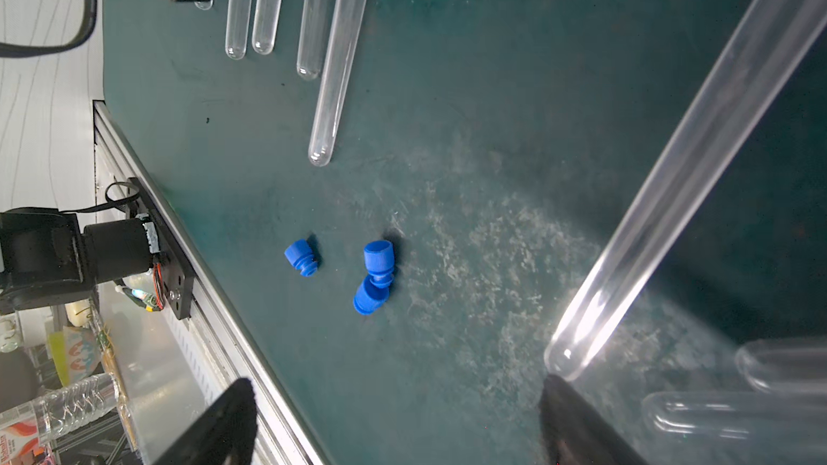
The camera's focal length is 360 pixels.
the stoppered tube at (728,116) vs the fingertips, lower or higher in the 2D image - Higher.
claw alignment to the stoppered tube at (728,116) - Right by 9.7 centimetres; up by 6.0 centimetres.
